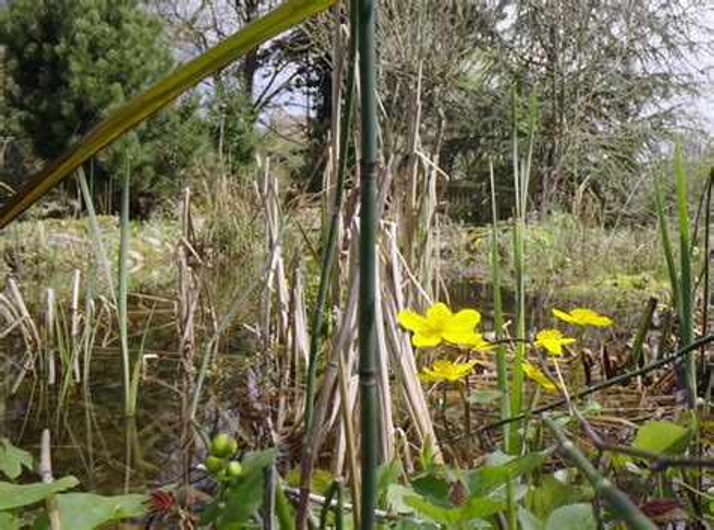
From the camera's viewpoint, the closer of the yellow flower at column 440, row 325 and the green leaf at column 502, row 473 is the green leaf.
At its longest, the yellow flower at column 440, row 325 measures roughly 4.4 cm.
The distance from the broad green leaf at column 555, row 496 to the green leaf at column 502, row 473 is 5.8 cm.
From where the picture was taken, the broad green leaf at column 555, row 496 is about 54.3 cm away.
